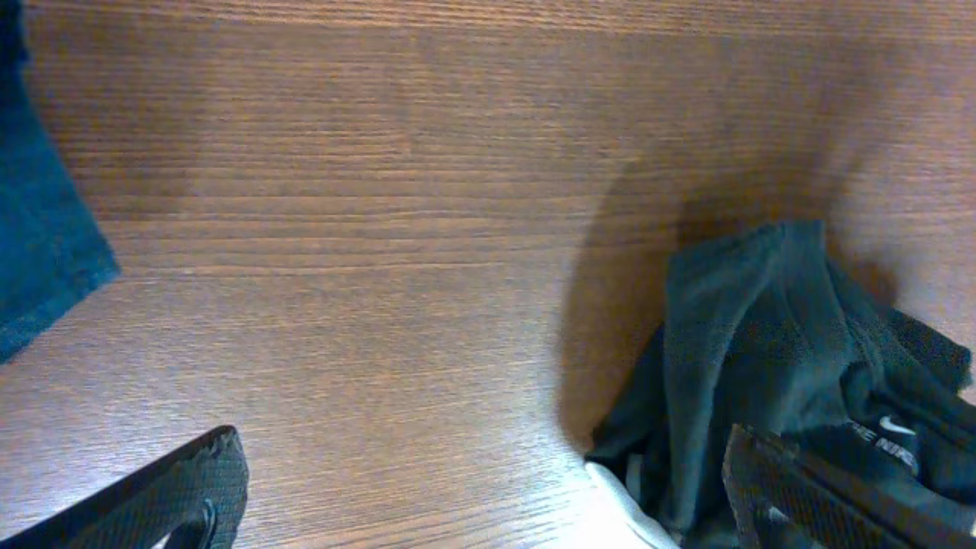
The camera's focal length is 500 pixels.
- tool tip to the navy garment near (55,253) along axis: 0.073 metres
- tool-frame up/down offset to the navy garment near (55,253): up 0.009 metres
- the navy garment near (55,253) left/right from fingers: left 0.139 metres
